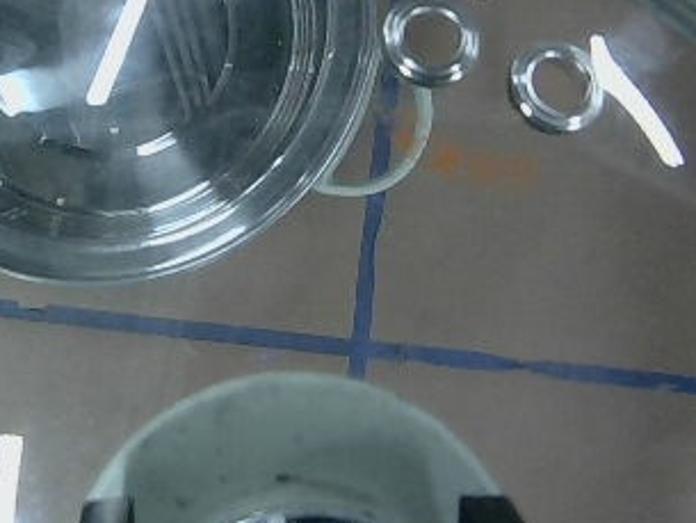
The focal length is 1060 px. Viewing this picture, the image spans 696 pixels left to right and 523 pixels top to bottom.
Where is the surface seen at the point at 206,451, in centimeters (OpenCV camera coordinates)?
(-2.1, 2.7, 15.5)

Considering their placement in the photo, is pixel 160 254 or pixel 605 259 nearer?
pixel 160 254

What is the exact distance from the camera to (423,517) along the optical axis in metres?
0.154

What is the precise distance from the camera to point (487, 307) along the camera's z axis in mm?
612

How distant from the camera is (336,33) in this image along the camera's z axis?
0.465m

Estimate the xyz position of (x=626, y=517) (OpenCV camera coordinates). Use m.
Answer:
(0.154, 0.142, 0.632)

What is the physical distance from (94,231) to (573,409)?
300 millimetres

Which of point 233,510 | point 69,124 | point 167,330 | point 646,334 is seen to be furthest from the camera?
point 646,334

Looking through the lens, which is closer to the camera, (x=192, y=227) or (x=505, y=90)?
(x=192, y=227)

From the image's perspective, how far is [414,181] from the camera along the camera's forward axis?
595 mm

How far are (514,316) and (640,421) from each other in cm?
9.2

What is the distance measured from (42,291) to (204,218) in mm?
138

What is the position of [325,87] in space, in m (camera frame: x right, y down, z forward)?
(-0.010, -0.077, 0.473)

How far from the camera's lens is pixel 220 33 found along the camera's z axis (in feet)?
1.511

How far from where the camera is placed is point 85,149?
18.07 inches

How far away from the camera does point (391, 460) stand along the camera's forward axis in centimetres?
15.7

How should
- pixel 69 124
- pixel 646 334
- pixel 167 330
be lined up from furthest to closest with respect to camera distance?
pixel 646 334 → pixel 167 330 → pixel 69 124

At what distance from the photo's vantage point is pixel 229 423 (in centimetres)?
15.7

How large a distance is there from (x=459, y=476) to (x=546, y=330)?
0.466 metres

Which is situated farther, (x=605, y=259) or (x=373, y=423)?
(x=605, y=259)

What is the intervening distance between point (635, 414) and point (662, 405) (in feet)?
0.052

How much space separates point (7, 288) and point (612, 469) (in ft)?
1.155

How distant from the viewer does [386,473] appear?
0.512ft
